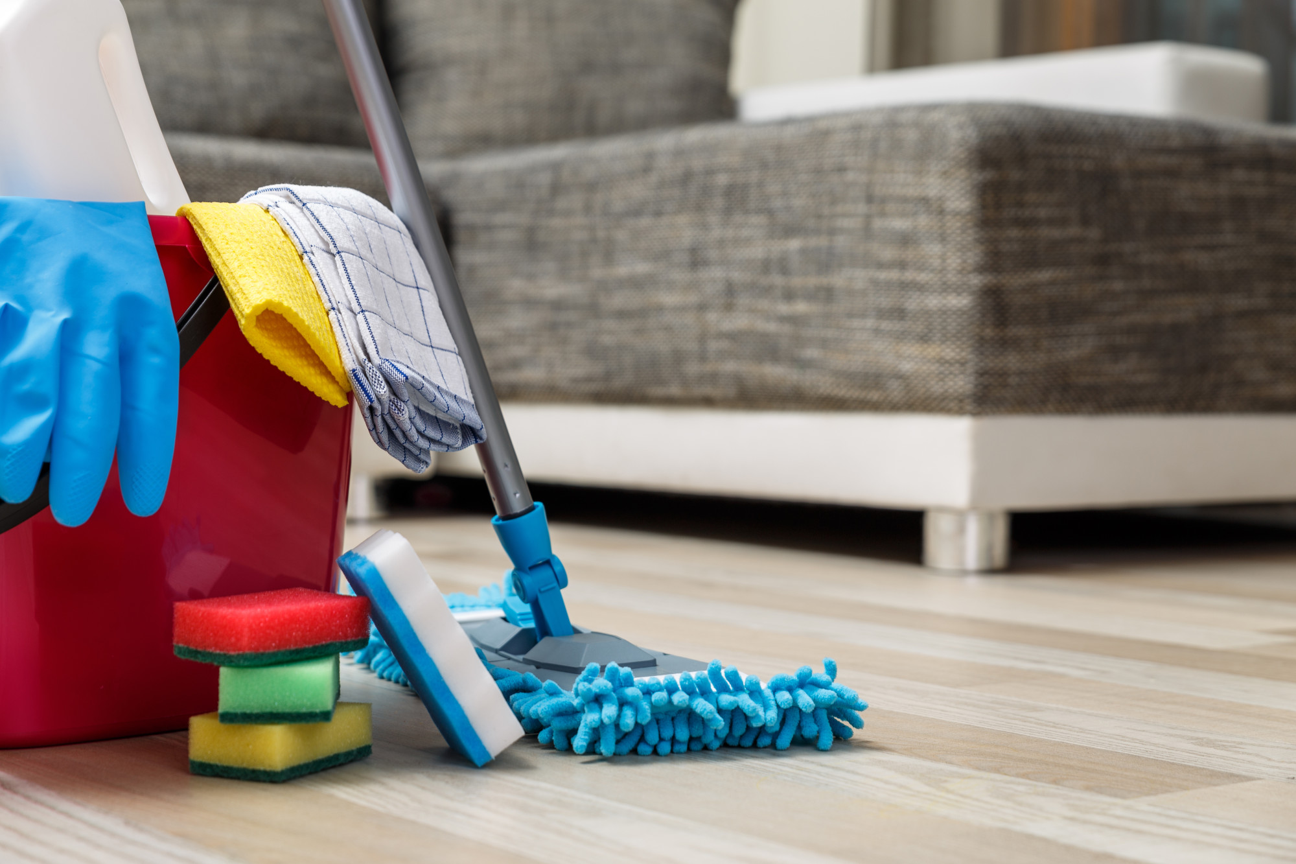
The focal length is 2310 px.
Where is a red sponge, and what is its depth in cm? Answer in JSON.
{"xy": [269, 627], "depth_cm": 122.3}
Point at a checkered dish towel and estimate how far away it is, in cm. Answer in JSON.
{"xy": [380, 319], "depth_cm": 130.8}
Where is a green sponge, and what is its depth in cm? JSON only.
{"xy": [280, 691], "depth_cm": 122.4}
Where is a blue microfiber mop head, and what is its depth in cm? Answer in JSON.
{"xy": [666, 708], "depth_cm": 129.7}
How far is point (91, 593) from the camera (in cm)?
130.6
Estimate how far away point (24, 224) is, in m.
1.24
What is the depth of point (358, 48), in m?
1.49
